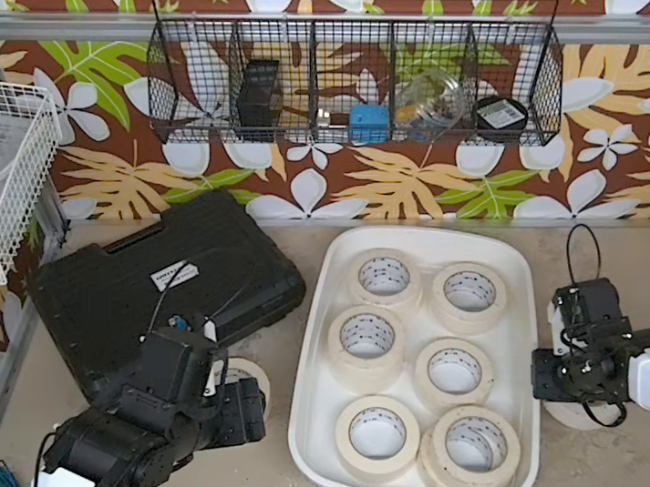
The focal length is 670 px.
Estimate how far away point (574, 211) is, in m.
1.273
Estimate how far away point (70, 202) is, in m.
1.243
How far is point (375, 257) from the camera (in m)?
1.089
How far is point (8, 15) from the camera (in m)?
0.958
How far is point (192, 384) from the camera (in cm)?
59.9
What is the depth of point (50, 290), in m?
1.046
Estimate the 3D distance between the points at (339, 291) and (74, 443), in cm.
62.9
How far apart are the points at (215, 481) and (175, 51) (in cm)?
61.6
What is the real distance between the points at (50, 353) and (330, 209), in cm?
54.7
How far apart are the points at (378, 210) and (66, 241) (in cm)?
58.4
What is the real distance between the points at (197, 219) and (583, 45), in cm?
68.3
